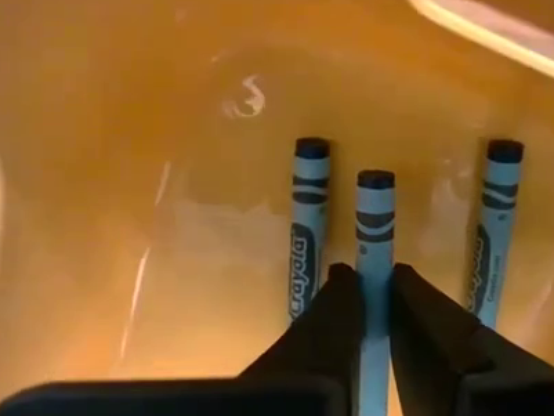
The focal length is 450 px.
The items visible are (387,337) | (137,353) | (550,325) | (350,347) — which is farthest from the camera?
(137,353)

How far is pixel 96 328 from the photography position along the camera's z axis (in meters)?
0.142

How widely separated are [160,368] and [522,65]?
13.5 centimetres

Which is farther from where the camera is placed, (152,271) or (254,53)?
(152,271)

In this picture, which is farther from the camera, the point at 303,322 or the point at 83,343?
the point at 83,343

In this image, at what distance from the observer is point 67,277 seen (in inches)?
5.33

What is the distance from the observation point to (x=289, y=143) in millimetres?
112

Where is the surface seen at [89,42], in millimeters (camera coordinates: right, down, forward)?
(-42, -37, 106)

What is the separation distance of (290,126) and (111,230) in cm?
5.7

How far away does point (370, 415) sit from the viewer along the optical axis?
4.18 inches

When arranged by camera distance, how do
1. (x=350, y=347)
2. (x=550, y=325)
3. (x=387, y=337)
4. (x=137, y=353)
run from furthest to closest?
(x=137, y=353), (x=550, y=325), (x=387, y=337), (x=350, y=347)

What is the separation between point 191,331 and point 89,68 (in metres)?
0.077

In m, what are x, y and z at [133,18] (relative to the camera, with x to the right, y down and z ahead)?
(-0.031, -0.042, 0.103)

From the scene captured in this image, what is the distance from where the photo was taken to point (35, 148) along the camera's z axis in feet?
0.391

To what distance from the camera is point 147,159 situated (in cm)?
11.7

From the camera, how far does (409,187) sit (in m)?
0.113

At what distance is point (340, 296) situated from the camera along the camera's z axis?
0.084m

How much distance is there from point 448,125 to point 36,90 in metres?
0.098

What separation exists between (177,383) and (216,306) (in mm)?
99

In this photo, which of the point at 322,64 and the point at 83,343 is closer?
the point at 322,64

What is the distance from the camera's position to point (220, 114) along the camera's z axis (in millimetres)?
111

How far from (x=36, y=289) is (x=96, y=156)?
0.048 meters

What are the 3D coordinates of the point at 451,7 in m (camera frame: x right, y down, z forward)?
(0.038, -0.044, 0.094)
